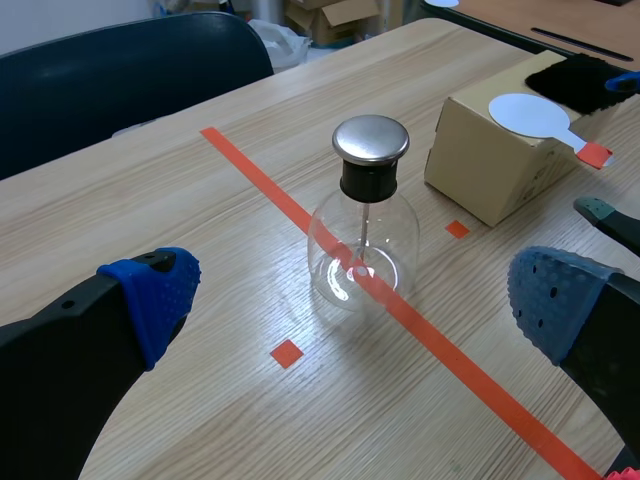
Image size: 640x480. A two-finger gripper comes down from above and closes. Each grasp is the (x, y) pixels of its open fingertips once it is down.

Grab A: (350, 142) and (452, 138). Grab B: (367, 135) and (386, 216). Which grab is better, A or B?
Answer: B

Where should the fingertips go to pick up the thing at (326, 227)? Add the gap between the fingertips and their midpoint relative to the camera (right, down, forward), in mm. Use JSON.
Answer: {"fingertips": [[322, 188], [415, 168]], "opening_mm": 69, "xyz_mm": [32, -48, 269]}

